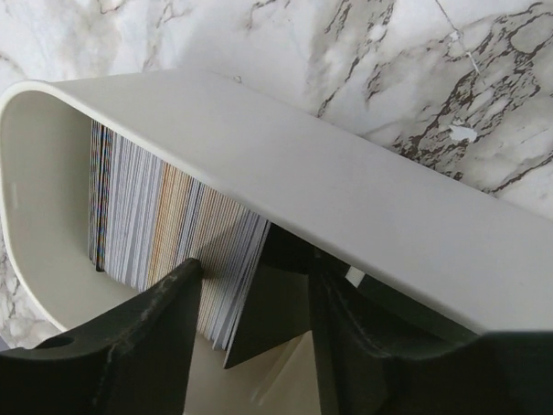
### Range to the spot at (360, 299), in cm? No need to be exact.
10cm

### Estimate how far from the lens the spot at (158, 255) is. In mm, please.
155mm

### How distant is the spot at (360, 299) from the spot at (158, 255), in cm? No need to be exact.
9cm

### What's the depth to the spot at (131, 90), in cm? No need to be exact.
13cm

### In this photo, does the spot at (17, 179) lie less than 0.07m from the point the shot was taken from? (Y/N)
N

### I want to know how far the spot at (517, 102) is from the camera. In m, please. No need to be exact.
0.13m

